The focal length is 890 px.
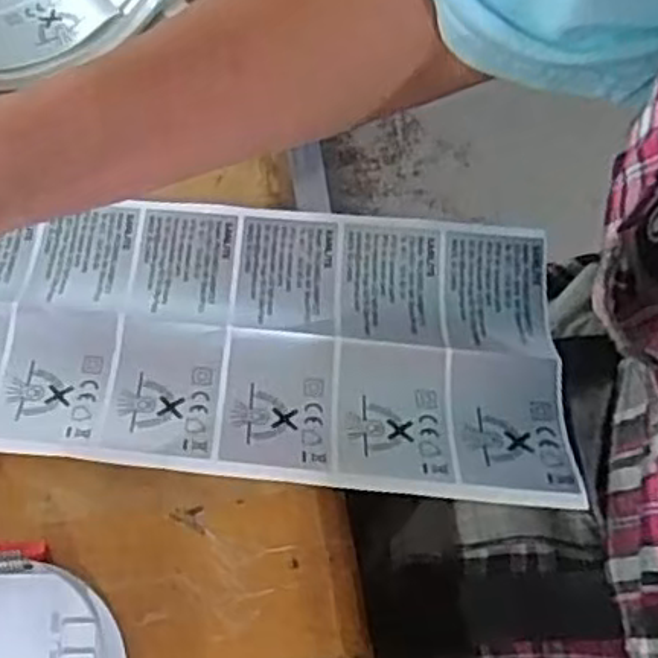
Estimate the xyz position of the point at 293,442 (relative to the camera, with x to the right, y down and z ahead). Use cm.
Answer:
(-1.4, 4.1, 32.2)

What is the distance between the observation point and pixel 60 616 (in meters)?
0.253

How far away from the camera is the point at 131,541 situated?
297mm

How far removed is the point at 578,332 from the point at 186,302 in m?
0.180

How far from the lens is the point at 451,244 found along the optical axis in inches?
15.06

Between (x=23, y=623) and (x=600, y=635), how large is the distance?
20.0 centimetres

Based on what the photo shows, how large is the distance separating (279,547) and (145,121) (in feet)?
0.487

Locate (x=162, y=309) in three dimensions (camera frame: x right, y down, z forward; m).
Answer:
(-0.067, -0.008, 0.347)

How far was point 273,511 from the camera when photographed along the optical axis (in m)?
0.310

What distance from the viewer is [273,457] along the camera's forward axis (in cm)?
31.7

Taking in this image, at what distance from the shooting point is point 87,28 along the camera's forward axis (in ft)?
1.347

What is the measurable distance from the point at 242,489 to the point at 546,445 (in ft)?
0.366

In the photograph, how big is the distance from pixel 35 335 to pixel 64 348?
0.49 inches

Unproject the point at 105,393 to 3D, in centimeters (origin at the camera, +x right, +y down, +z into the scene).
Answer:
(-8.4, 2.4, 32.5)

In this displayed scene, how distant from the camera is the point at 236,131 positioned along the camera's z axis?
0.996 feet

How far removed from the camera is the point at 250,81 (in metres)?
0.297

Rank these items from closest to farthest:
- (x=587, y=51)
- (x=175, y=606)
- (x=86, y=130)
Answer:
(x=86, y=130), (x=175, y=606), (x=587, y=51)

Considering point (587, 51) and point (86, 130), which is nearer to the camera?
point (86, 130)

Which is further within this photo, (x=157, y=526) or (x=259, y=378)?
(x=259, y=378)

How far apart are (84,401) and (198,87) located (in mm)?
123

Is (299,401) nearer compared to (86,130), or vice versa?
(86,130)

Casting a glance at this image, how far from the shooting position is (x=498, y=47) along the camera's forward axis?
0.325 metres

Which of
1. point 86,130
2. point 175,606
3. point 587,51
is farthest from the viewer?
point 587,51
